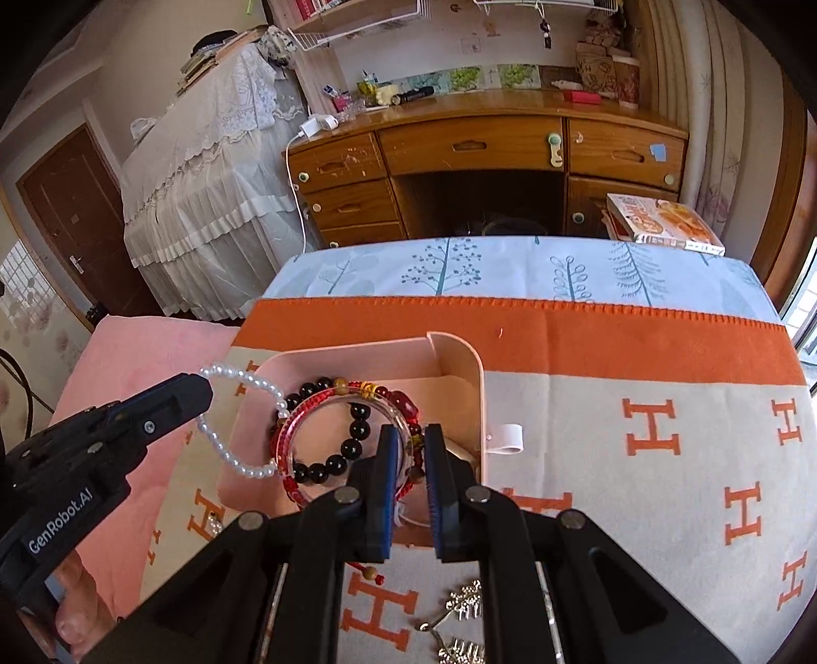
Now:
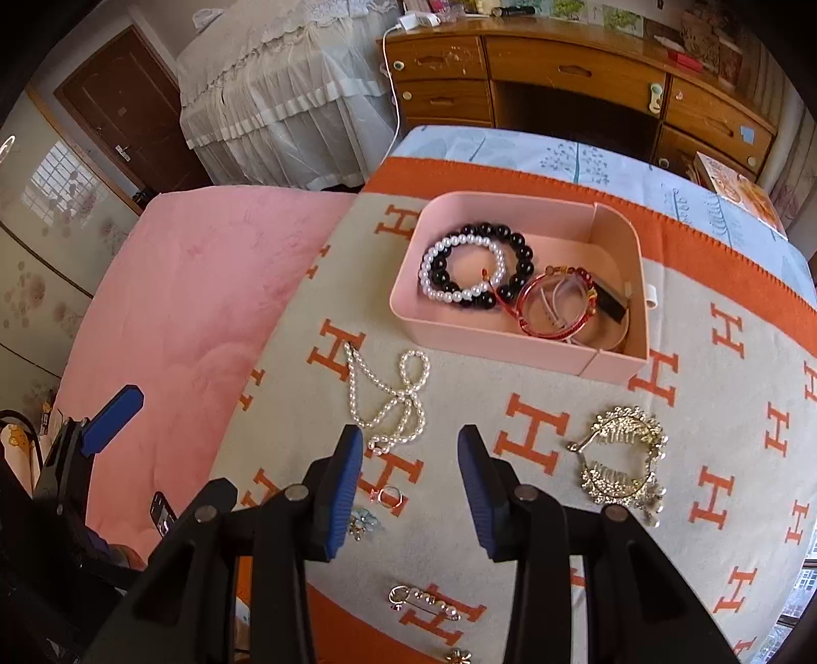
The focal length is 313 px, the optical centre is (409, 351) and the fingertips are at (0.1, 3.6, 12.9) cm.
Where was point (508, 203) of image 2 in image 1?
[334, 355]
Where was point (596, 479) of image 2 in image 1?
[459, 655]
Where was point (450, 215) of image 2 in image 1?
[284, 377]
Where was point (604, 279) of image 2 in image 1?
[452, 428]
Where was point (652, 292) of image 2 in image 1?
[513, 433]
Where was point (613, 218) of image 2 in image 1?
[454, 346]
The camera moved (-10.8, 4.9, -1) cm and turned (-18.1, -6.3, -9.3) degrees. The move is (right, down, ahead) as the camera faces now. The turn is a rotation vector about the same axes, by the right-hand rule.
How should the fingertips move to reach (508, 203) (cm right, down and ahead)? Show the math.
Same point in image 1: (334, 355)
Lens distortion: too large to triangulate
Depth ≈ 23.1 cm
Right of the camera ≈ 8.2 cm
Down from the camera ≈ -12.4 cm
Offset = (right, down, depth) - fingertips = (8.2, -12.4, 23.1) - (0.1, 3.6, 12.9) = (8.1, -16.0, 10.2) cm
Would closing now pinch that exact spot? no
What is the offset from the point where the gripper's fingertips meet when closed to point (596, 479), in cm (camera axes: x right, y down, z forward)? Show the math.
Same point in image 1: (459, 655)
Lens distortion: too large to triangulate
Depth ≈ 17.2 cm
Right of the camera ≈ 12.7 cm
Down from the camera ≈ 8.7 cm
Offset = (right, down, depth) - fingertips = (12.7, 8.7, 17.2) - (0.1, 3.6, 12.9) = (12.6, 5.1, 4.3) cm
Would closing now pinch that exact spot? no
